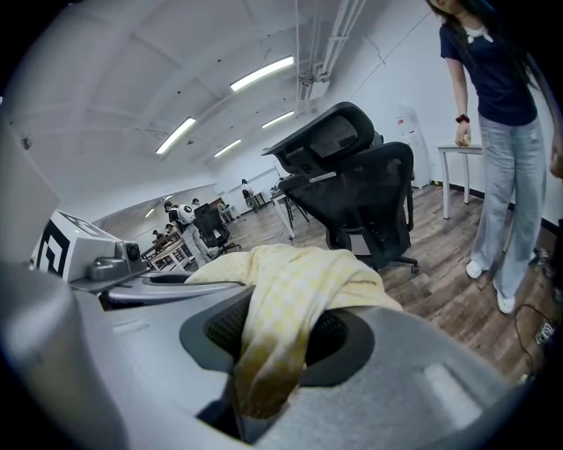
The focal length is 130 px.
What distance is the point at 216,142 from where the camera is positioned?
4.415m

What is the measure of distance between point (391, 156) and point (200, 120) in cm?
424.3

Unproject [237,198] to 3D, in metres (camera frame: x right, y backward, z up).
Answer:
(-1.761, -5.426, 1.020)

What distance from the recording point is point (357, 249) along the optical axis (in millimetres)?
614

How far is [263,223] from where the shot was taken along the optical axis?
3.633 metres

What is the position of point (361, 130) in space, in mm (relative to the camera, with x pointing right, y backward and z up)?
(204, -260, 228)

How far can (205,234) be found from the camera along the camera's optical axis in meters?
2.248

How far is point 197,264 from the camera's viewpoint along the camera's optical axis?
2.919 m

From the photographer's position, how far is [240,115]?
3470 millimetres

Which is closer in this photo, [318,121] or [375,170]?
[318,121]

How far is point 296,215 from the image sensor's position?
3007 millimetres

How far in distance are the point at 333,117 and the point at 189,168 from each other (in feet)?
18.768

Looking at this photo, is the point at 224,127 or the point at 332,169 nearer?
the point at 332,169

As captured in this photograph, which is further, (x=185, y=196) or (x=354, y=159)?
(x=185, y=196)

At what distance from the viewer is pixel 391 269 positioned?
823mm

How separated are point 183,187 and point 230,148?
236.3 cm

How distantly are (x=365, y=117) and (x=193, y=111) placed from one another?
4007mm
